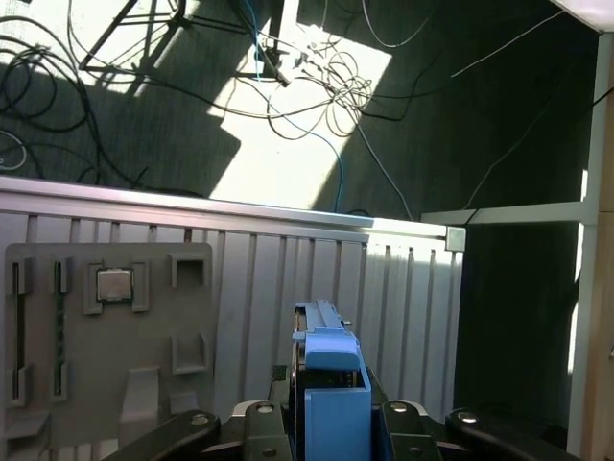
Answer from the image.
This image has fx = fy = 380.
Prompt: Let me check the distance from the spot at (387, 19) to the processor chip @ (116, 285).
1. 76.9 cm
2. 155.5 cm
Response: 2. 155.5 cm

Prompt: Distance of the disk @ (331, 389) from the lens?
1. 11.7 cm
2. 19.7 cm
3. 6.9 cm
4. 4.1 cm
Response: 1. 11.7 cm

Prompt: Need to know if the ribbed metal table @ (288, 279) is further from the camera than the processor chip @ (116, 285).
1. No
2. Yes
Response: 2. Yes

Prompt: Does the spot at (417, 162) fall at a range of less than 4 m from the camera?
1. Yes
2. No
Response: 1. Yes

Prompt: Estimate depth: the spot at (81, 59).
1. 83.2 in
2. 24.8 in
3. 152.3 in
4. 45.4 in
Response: 4. 45.4 in

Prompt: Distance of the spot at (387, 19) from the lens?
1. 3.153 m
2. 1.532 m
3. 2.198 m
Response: 2. 1.532 m

